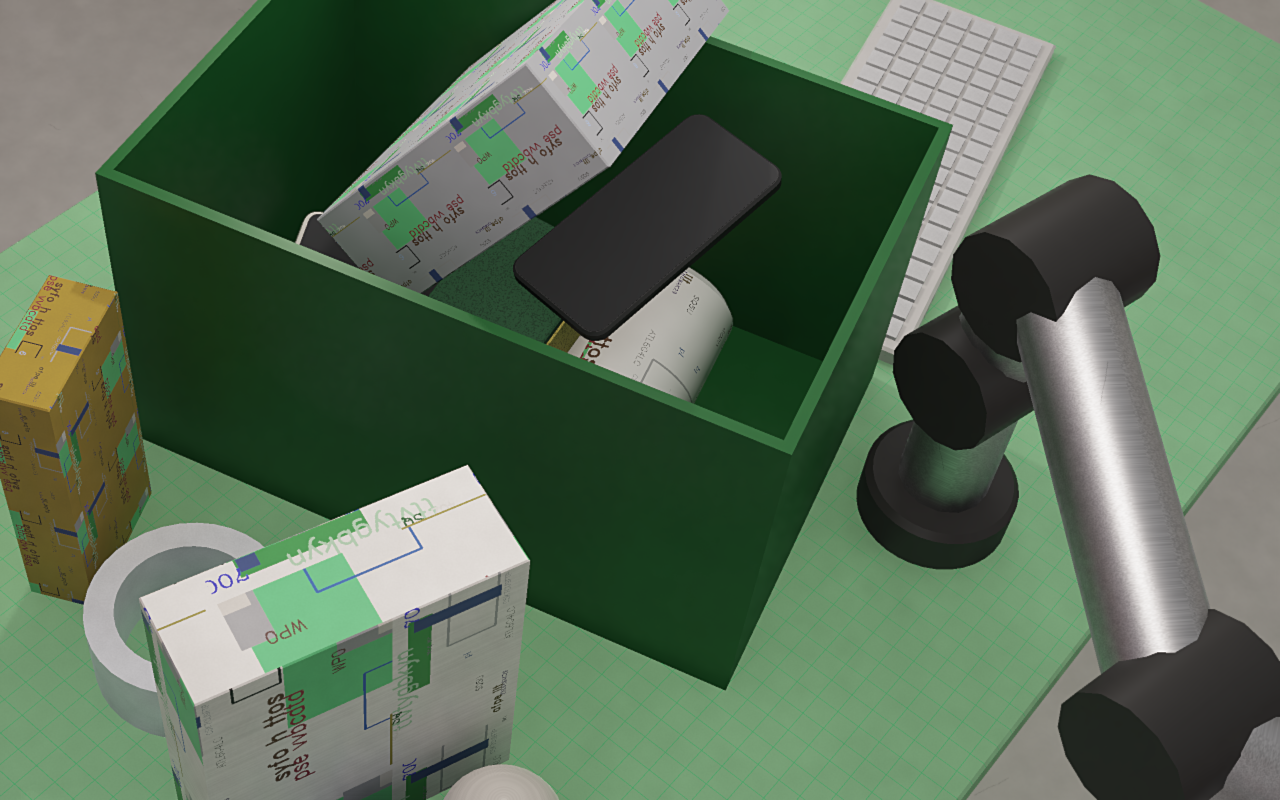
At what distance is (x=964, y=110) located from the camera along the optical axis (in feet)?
4.399

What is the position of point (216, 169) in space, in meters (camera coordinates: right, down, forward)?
(-0.240, -0.131, 1.045)

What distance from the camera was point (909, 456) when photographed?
108.0 cm

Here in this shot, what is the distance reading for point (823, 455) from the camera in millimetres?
1053

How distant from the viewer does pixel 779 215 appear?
3.664 ft

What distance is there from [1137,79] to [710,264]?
442mm

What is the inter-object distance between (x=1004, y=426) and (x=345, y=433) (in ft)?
1.181

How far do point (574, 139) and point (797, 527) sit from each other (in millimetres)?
308

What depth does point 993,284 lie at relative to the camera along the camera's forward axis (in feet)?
3.041

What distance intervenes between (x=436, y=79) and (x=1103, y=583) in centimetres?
54.1

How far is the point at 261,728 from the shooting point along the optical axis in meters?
0.824

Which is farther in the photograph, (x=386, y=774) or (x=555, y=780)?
(x=555, y=780)

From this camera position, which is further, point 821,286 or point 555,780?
point 821,286

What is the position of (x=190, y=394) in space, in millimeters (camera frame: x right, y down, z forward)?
(-255, -3, 1044)

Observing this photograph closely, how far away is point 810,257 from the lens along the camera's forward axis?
1131mm

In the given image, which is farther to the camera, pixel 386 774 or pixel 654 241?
pixel 654 241

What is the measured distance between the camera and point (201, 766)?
82.7 centimetres
